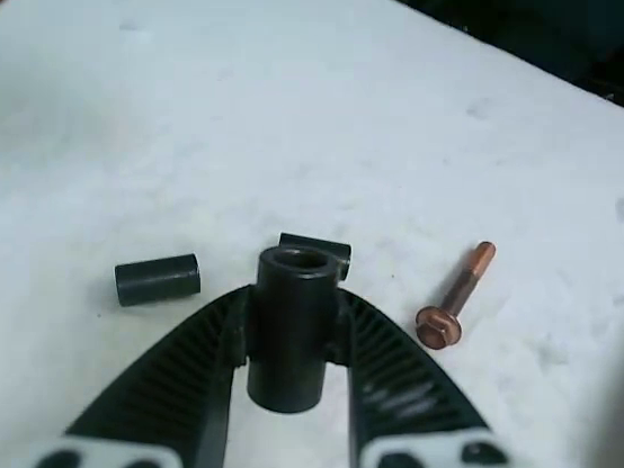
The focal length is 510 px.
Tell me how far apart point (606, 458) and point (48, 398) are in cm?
20.9

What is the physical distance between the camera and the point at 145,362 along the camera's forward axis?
0.100 metres

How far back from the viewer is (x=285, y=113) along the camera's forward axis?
0.316 m

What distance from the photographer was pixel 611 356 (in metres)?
0.229

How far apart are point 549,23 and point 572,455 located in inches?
13.54

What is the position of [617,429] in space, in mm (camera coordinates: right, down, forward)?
(122, 78, 205)

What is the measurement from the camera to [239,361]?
0.371ft

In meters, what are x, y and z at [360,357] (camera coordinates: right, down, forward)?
(0.010, 0.025, 0.104)

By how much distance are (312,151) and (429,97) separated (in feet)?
0.362

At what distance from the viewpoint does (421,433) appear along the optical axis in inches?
3.29

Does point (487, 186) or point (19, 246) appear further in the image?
point (487, 186)

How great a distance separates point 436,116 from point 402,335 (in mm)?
256

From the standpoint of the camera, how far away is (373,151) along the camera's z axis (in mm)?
304

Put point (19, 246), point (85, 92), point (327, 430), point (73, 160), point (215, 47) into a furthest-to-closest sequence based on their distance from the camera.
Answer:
point (215, 47), point (85, 92), point (73, 160), point (19, 246), point (327, 430)

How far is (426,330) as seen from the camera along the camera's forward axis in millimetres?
209

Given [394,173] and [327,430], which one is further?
[394,173]

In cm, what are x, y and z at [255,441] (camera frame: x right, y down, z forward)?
(-2.0, 7.4, 18.2)

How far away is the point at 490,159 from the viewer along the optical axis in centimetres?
31.5

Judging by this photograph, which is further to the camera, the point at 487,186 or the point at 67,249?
the point at 487,186

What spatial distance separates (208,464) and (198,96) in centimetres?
26.6

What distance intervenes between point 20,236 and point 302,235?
4.98 inches

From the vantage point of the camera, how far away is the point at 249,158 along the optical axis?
0.284 meters

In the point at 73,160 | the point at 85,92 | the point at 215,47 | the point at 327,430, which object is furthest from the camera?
the point at 215,47
